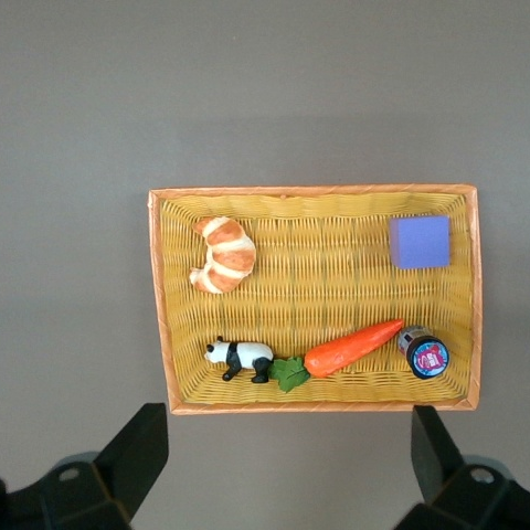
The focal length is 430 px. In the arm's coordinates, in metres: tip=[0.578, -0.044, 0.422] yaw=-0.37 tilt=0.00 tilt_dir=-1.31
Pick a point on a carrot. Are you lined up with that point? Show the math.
Carrot: pixel (340, 352)
Spot straight below the gripper: (308, 286)
Offset right in the picture ~ 0.042 m
Offset up in the picture ~ -0.084 m
Picture right, in the arm's axes = (cos(yaw), sin(yaw)) = (cos(-0.37), sin(-0.37)) = (0.932, -0.362)
Picture up, in the arm's axes = (-sin(yaw), cos(yaw)) = (0.362, 0.932)
Move = offset right * picture right + offset up * picture up = 0.042 * (0.932, -0.362) + (-0.084) * (0.362, 0.932) = (0.009, -0.093) m
Goal = tip + move = (0.578, -0.044) + (0.009, -0.093) = (0.587, -0.137) m
Distance to move = sqrt(0.009**2 + (-0.093)**2) = 0.093 m
Lined up (within 0.02 m)? 0.093 >= 0.02, so no
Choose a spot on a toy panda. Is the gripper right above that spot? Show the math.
Toy panda: pixel (240, 356)
Spot straight below the gripper: (308, 286)
Offset right in the picture ~ -0.091 m
Offset up in the picture ~ -0.088 m
Picture right, in the arm's axes = (cos(yaw), sin(yaw)) = (cos(-0.37), sin(-0.37)) = (0.932, -0.362)
Picture up, in the arm's axes = (-sin(yaw), cos(yaw)) = (0.362, 0.932)
Move = offset right * picture right + offset up * picture up = -0.091 * (0.932, -0.362) + (-0.088) * (0.362, 0.932) = (-0.117, -0.049) m
Goal = tip + move = (0.578, -0.044) + (-0.117, -0.049) = (0.461, -0.093) m
Distance to move = sqrt((-0.117)**2 + (-0.049)**2) = 0.127 m
Lined up (within 0.02 m)? 0.127 >= 0.02, so no
